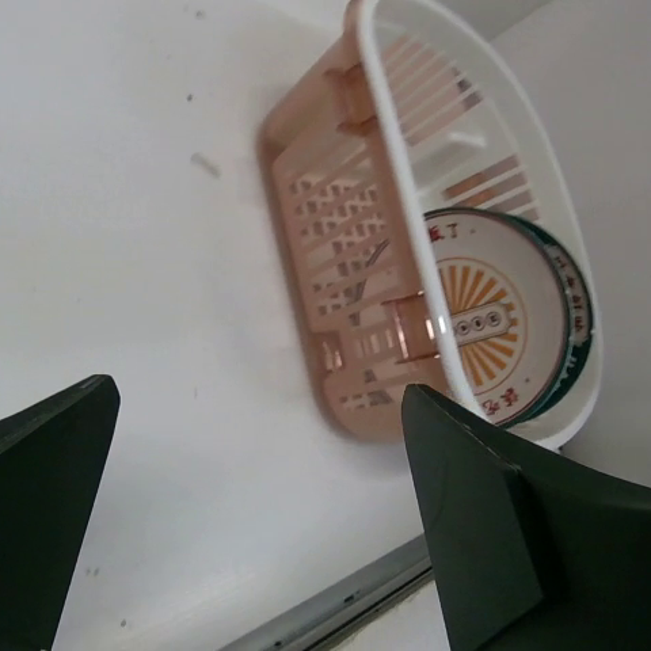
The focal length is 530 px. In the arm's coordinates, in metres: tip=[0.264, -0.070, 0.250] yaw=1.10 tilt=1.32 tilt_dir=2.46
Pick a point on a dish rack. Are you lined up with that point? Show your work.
Dish rack: pixel (364, 166)
Going straight down, the gripper lands at: (20, 463)
Offset right in the picture ≈ 0.170 m
Offset up in the picture ≈ 0.222 m
Picture right, in the arm's axes = (cos(yaw), sin(yaw)) = (cos(1.10), sin(1.10)) = (0.454, 0.891)
Picture up, in the arm's axes = (-sin(yaw), cos(yaw)) = (-0.891, 0.454)
Move = offset right * picture right + offset up * picture up = 0.170 * (0.454, 0.891) + 0.222 * (-0.891, 0.454) = (-0.121, 0.252) m
Target = tip + move = (0.264, -0.070) + (-0.121, 0.252) = (0.143, 0.182) m
Distance to move = sqrt((-0.121)^2 + 0.252^2) = 0.280 m
Lined up (within 0.02 m)? 0.280 >= 0.02, so no
